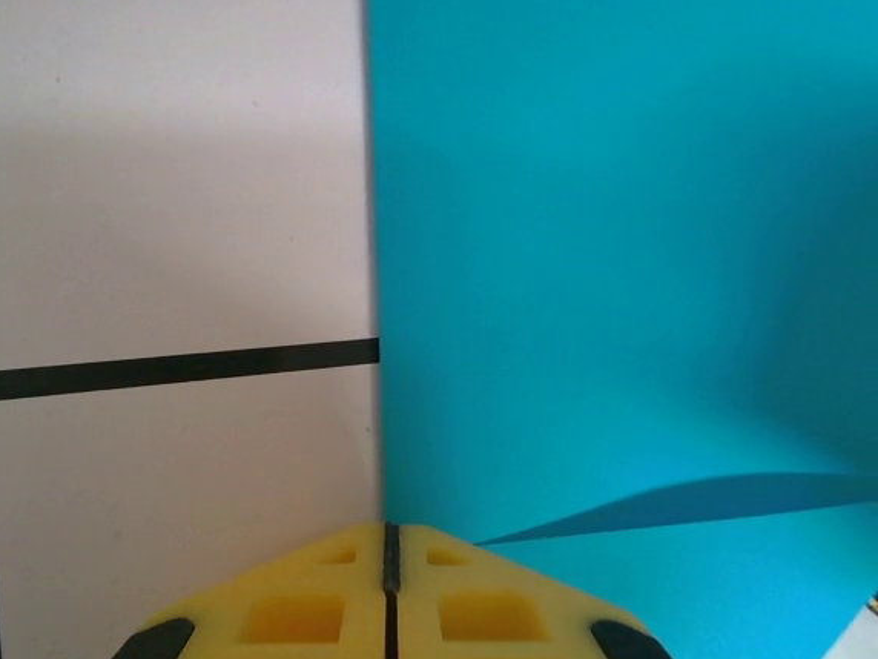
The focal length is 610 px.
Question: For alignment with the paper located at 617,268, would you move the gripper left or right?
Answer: The paper located at 617,268? right.

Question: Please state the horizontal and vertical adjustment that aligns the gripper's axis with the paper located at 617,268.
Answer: It's 1.7 in right and 1.3 in up.

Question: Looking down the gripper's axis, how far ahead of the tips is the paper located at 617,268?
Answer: About 1.5 in.

